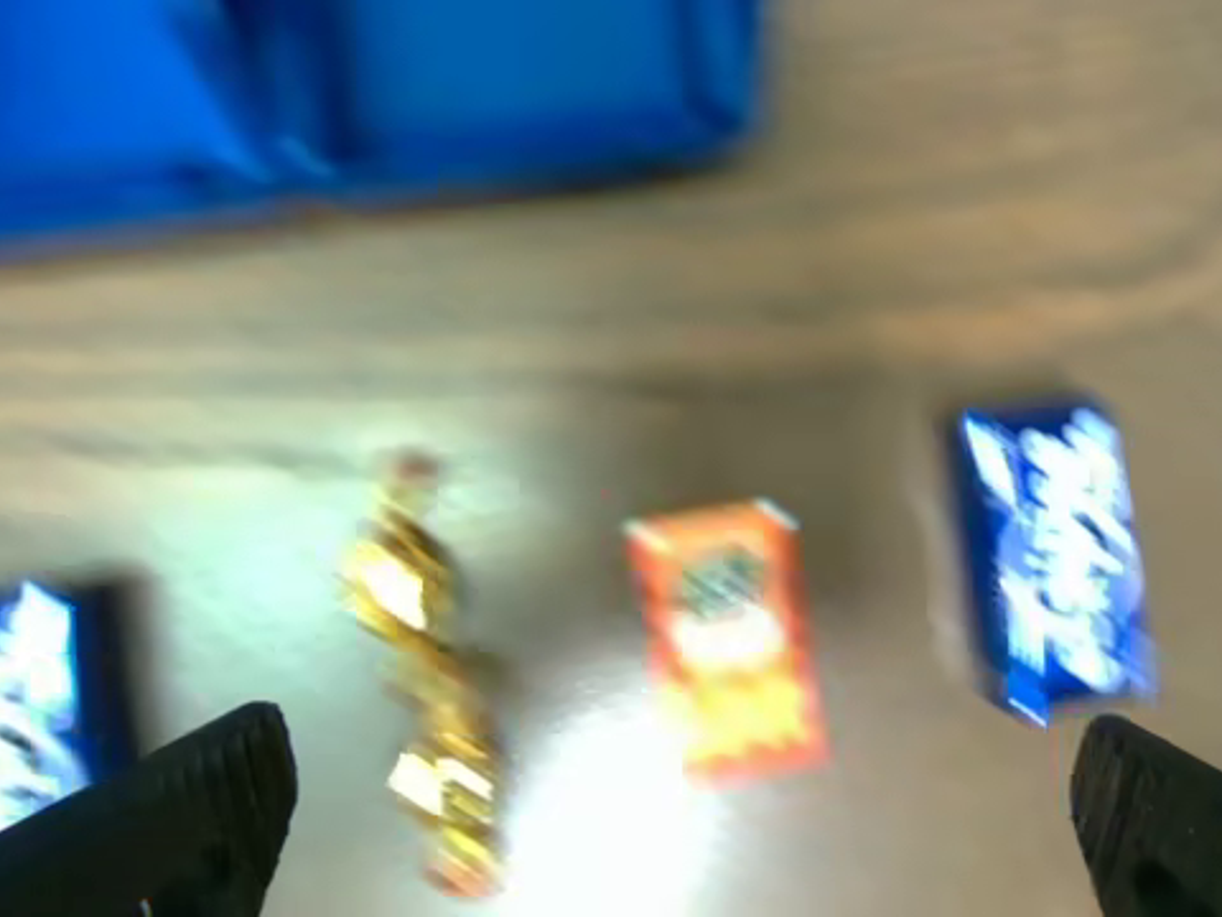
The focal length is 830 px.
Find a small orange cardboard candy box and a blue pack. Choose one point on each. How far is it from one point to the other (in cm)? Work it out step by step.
Small orange cardboard candy box: at (714, 556), depth ≈ 20.6 cm
Blue pack: at (1042, 480), depth ≈ 20.7 cm
Difference across the image ≈ 8.5 cm
Depth difference = 20.7 - 20.6 = 0.1 cm
Distance = sqrt(difference across the image^2 + depth difference^2) = sqrt(8.5^2 + 0.1^2) = 8.5 cm
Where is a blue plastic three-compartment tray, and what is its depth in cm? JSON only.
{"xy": [75, 113], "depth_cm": 20.0}
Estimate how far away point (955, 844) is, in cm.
22.8
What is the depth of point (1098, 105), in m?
0.240
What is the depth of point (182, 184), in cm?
17.7
